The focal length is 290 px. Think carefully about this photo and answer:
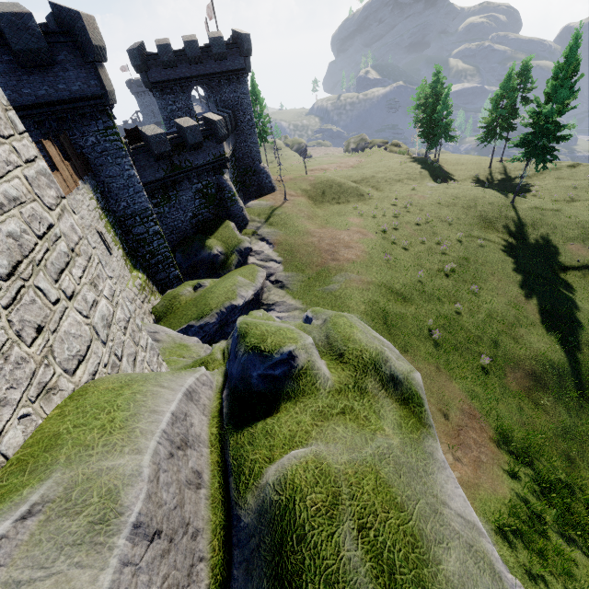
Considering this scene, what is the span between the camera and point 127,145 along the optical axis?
20953 mm

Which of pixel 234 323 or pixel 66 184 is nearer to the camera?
pixel 66 184

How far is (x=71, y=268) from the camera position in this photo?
417 centimetres

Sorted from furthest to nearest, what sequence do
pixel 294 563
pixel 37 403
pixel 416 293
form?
pixel 416 293, pixel 37 403, pixel 294 563

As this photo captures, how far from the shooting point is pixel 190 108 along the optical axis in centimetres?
3172

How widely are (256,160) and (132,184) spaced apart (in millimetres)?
21357

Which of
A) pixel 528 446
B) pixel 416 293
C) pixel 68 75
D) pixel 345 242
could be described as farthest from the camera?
pixel 345 242

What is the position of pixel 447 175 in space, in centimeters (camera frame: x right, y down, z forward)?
(2387, -1857, 4588)

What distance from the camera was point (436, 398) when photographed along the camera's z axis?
1576cm

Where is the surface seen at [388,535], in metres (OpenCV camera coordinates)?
(0.81, 2.07, 2.53)

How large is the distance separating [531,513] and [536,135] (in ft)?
106

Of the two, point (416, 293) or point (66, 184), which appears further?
point (416, 293)

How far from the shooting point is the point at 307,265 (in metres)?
24.8

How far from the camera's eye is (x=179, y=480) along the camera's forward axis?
3.02 m

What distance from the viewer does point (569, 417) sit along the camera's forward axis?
1769 centimetres

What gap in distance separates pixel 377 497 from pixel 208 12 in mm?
51175

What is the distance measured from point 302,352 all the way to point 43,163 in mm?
4621

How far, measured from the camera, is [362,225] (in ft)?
97.1

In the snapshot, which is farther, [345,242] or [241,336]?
[345,242]

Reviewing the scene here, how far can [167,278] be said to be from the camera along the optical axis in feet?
73.4

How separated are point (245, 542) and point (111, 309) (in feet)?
13.4

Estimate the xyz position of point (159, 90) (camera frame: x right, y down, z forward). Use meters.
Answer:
(-13.88, -20.99, 30.33)

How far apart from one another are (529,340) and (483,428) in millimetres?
9047
